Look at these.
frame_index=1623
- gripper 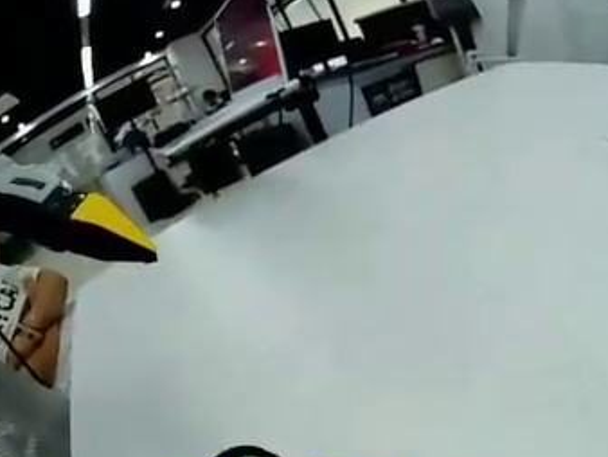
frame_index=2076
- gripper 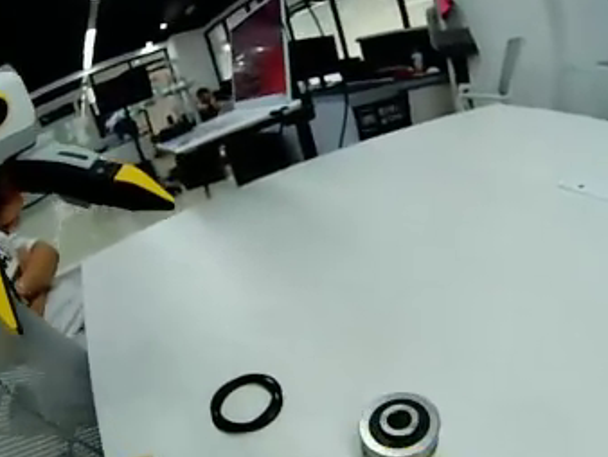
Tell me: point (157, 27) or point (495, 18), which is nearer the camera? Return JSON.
{"value": "point (495, 18)"}
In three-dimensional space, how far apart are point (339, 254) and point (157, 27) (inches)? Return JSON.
{"value_in": 200.1}
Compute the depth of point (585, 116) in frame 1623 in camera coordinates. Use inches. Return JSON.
{"value_in": 15.5}
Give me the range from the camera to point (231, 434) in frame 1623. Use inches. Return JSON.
{"value_in": 6.9}
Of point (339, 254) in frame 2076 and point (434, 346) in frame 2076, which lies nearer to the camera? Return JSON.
{"value": "point (434, 346) in frame 2076"}
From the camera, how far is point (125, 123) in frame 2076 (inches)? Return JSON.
{"value_in": 129.4}
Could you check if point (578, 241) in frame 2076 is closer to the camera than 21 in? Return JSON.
{"value": true}
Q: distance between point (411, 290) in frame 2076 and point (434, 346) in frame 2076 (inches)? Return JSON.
{"value_in": 2.6}
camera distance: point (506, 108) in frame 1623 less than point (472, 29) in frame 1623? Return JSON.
{"value": true}
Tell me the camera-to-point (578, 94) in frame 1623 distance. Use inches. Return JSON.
{"value_in": 19.1}
